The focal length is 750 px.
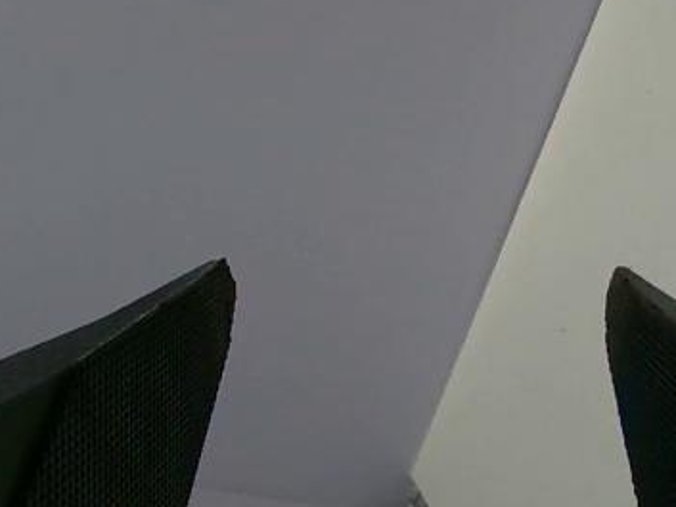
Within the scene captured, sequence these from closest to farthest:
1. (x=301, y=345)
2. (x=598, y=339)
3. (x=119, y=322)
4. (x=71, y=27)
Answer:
(x=119, y=322) < (x=598, y=339) < (x=71, y=27) < (x=301, y=345)

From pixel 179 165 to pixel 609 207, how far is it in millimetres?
410

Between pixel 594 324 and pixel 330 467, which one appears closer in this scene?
pixel 594 324

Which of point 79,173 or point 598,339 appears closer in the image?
point 598,339

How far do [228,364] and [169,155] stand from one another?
23.1 centimetres

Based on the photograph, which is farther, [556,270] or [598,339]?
[556,270]

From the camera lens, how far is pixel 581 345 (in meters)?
0.64

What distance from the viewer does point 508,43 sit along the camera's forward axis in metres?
0.79

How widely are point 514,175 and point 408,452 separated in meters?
0.36

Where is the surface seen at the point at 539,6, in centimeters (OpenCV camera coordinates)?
(21.9, -27.1, 78.3)

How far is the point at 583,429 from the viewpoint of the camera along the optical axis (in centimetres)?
61.0

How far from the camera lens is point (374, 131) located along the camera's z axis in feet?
2.56

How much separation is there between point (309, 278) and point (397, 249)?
101 millimetres

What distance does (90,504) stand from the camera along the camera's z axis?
0.10m

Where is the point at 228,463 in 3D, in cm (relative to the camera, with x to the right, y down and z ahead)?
(-11.6, 22.9, 86.3)

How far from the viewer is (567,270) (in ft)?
2.26

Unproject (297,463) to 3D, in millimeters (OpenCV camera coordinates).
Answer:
(-43, 238, 886)

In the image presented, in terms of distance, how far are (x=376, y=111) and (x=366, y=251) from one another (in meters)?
0.15

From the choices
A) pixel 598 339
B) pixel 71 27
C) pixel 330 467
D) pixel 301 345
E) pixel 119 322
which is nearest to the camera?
pixel 119 322

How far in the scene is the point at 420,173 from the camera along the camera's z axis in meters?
0.81

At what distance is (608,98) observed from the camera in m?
0.70

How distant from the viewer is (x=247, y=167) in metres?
0.76

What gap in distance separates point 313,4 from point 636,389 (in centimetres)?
66.6
